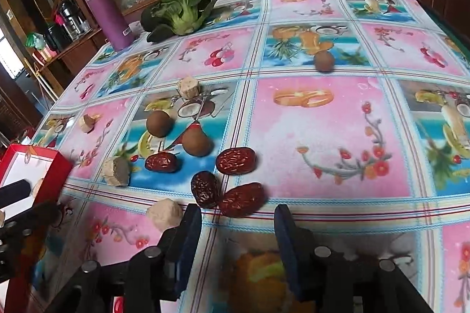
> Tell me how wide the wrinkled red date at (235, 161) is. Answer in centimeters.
About 1.9 cm across.
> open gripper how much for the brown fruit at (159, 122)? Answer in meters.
The brown fruit at (159, 122): about 0.025 m.
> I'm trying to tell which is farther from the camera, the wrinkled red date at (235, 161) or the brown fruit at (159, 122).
The brown fruit is further away.
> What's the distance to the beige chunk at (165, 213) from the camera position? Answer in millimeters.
Approximately 137 mm.
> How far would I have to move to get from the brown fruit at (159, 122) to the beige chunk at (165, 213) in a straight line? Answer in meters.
Close to 0.091 m.
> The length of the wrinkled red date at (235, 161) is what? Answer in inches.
It's 1.1 in long.
